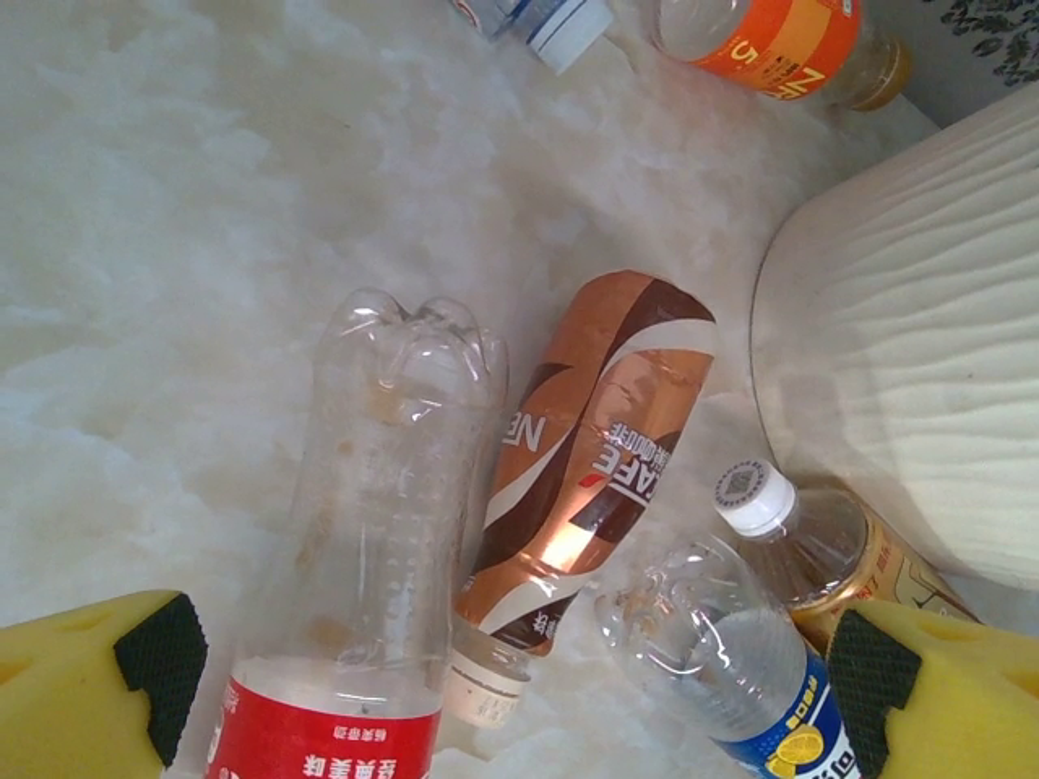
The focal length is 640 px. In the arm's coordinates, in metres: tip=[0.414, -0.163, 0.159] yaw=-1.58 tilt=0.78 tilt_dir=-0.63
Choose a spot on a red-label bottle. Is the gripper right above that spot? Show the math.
Red-label bottle: at (374, 520)
Going straight down, the gripper lands at: (344, 566)
Error right in the image ~ 0.009 m
Error up in the image ~ 0.012 m
Image right, in the arm's axes = (cos(yaw), sin(yaw)) = (cos(-1.58), sin(-1.58)) = (-0.009, -1.000)
Image up, in the arm's axes = (-sin(yaw), cos(yaw)) = (1.000, -0.009)
Move = error right * image right + error up * image up = 0.009 * (-0.009, -1.000) + 0.012 * (1.000, -0.009) = (0.012, -0.009) m
New position = tip + move = (0.414, -0.163) + (0.012, -0.009) = (0.426, -0.172) m
Distance to move = sqrt(0.012**2 + (-0.009)**2) = 0.015 m
Lined up (within 0.02 m)? 0.015 < 0.02, so yes
